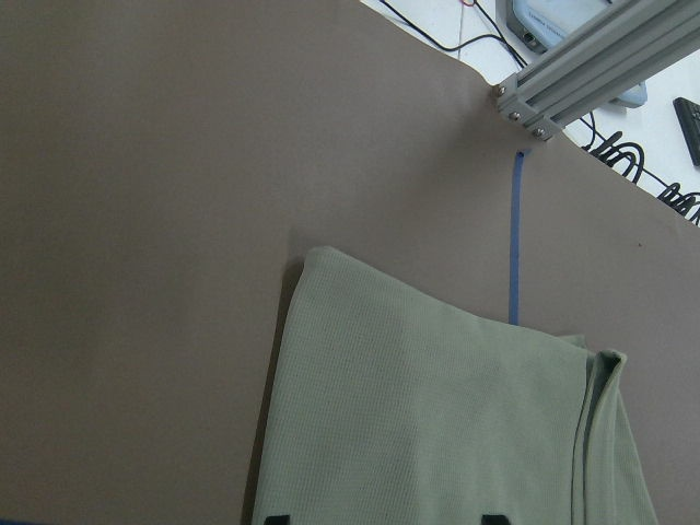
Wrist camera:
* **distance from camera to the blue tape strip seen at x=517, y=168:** 455 mm.
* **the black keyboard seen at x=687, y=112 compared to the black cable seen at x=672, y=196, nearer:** The black cable.
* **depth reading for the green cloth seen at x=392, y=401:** 313 mm.
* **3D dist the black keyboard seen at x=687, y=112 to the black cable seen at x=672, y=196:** 363 mm.
